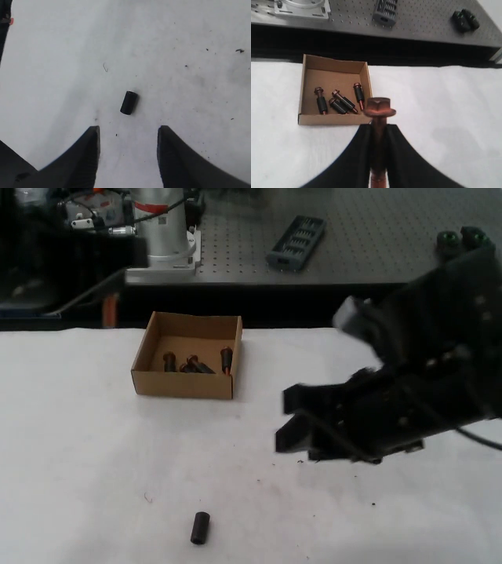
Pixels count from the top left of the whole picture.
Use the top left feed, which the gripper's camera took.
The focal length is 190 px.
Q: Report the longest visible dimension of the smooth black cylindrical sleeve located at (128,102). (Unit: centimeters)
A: 3.6cm
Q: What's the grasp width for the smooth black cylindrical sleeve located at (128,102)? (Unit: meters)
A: 0.018m
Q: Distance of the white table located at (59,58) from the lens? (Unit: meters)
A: 0.418m
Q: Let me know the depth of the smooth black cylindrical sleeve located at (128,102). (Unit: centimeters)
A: 28.9cm
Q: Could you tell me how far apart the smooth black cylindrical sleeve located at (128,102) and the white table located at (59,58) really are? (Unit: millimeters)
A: 215mm
